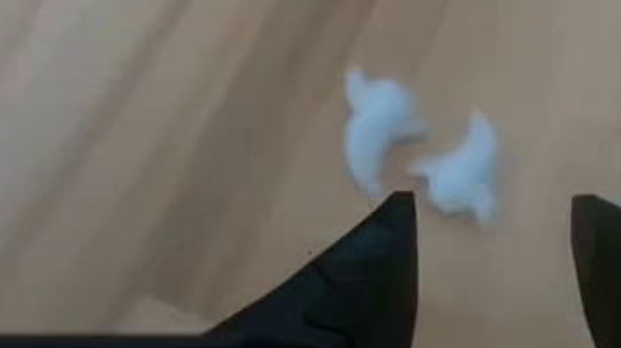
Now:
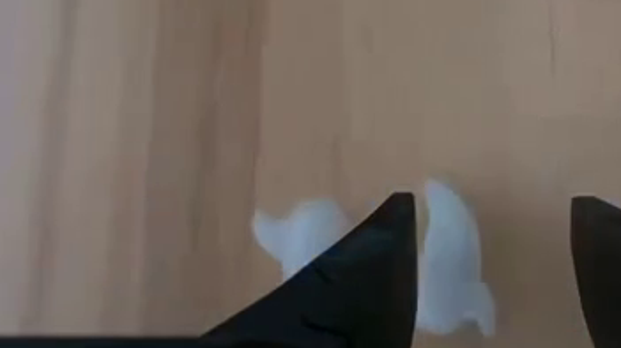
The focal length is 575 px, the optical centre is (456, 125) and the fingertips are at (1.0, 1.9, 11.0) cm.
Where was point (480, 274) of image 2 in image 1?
[492, 182]
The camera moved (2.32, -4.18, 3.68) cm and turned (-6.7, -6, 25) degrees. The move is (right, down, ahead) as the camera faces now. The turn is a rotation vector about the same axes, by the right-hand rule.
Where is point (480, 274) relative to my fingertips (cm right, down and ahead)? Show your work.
In image 1: (492, 182)
Lens distortion: small
Without the rotation = (492, 182) rotated by (6.7, 6, -25) degrees = (558, 83)
Shift in y = 83 − 274 = -191 px
Pixels from centre = 83 − 125 = -42 px
Depth = (focal length × move down − pixels from centre × move ahead) ÷ shift = (575 × (-4.18) − (-42) × 3.68) ÷ (-191) = (-2403.5 − (-154.56)) ÷ (-191) = -2248.94 ÷ (-191) = 11.8 cm
Right of the camera = (x − centre x) × depth ÷ focal length = (480 − 456) × 11.8 ÷ 575 = 0.5 cm
Down from the camera = (y − centre y) × depth ÷ focal length = (274 − 125) × 11.8 ÷ 575 = 3.1 cm
Offset = (right, down, depth) − fingertips = (0.5, 3.1, 11.8) − (1.0, 1.9, 11.0) = (-0.5, 1.2, 0.8) cm
Is that point where the fingertips would close? maybe
